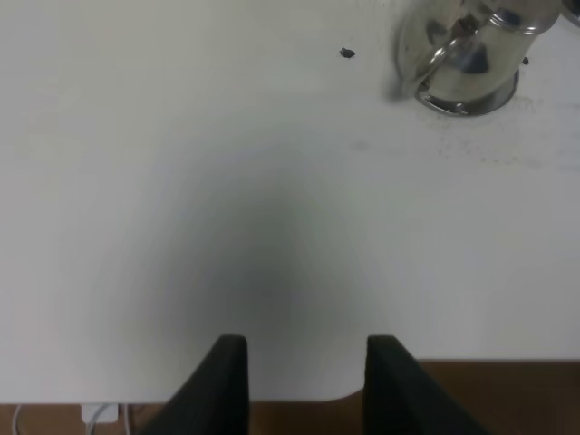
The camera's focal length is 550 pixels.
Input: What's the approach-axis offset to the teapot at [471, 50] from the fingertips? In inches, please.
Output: Approximately 10 inches.
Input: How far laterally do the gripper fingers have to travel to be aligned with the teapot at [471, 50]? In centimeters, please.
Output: Best guess: 11 centimeters to the right.
